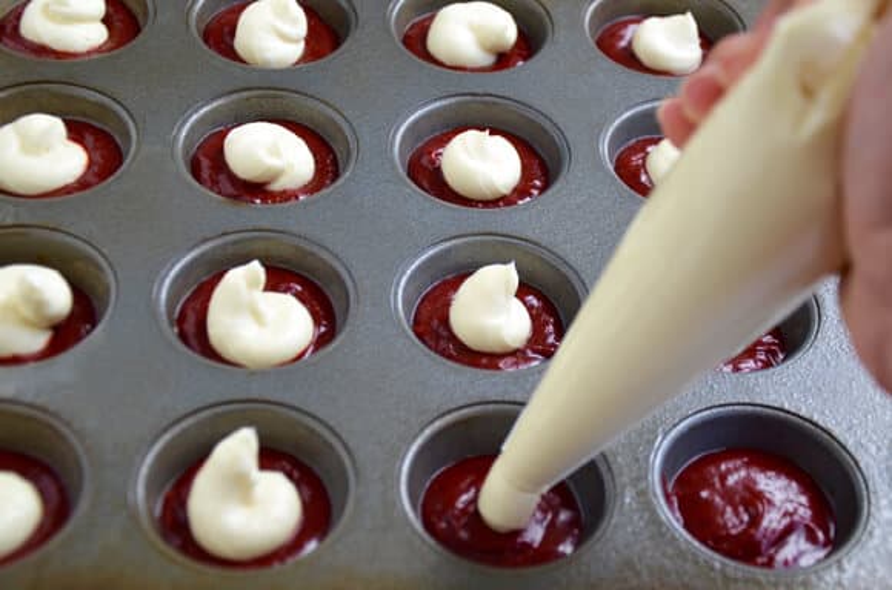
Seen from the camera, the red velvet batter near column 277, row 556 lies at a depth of 34.5 centimetres.
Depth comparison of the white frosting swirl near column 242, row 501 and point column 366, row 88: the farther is point column 366, row 88.
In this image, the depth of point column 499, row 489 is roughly 33.9 centimetres.
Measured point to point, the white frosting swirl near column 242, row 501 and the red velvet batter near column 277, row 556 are 1.5 centimetres apart.
